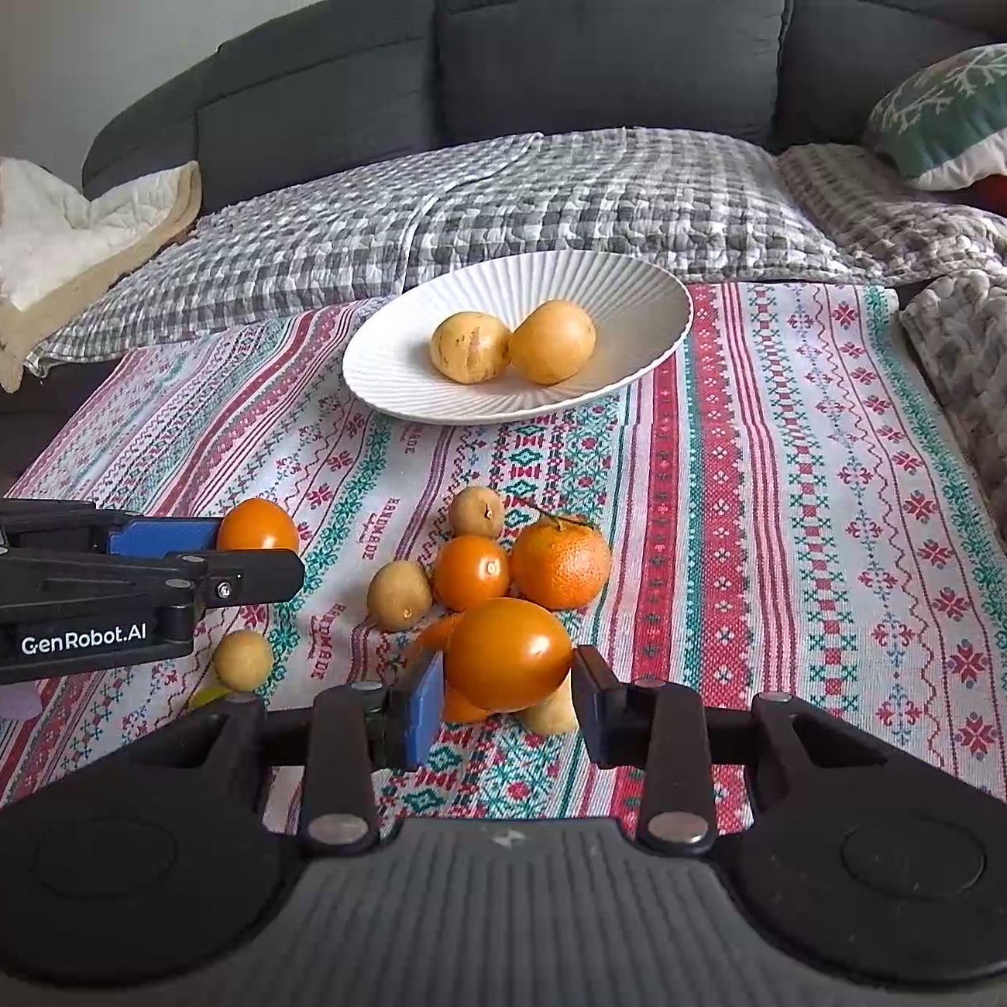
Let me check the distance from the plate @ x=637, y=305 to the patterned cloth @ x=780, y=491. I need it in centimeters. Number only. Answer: 16.1
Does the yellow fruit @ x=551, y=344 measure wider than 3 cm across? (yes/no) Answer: Yes.
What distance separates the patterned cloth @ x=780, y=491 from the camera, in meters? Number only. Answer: 0.237
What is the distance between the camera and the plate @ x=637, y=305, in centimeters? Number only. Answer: 33.4
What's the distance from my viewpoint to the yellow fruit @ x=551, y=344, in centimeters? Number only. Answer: 30.4
